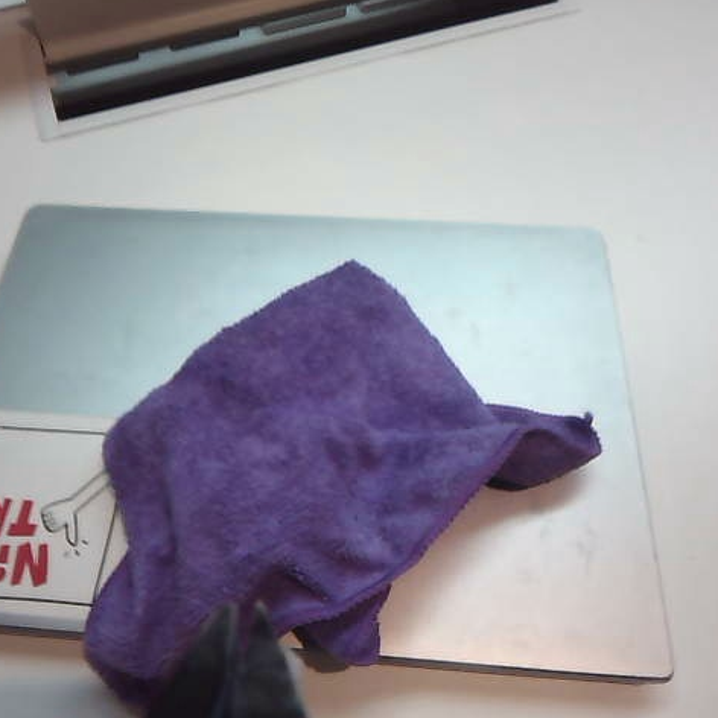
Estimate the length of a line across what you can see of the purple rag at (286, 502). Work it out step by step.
True size ≈ 19.7 cm
Endpoints: (102, 675), (446, 354)
Apparent size = sqrt((446 - 102)^2 + (675 - 354)^2) = 471 px
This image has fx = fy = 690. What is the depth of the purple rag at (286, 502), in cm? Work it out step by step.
Depth = focal length * true size / apparent size = 690 * 19.7 / 471 = 28.9 cm
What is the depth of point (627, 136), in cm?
45.4
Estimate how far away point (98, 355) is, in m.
0.352
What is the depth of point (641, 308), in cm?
38.4
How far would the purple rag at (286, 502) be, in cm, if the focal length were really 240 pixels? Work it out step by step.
Depth = focal length * true size / apparent size = 240 * 19.7 / 471 = 10.0 cm
